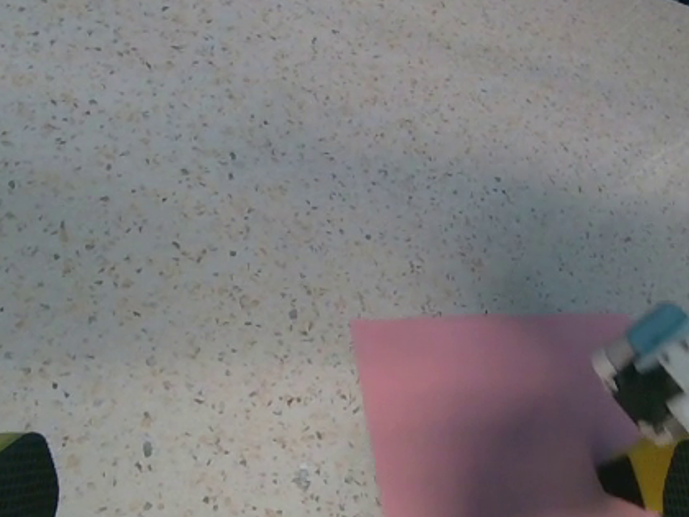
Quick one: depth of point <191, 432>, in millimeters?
around 253 mm
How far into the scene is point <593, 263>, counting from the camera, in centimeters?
around 40.3 cm
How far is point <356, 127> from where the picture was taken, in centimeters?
around 35.7 cm
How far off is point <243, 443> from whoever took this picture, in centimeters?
around 26.1 cm
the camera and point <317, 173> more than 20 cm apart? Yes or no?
yes
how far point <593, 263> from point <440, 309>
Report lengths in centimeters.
around 13.0 cm
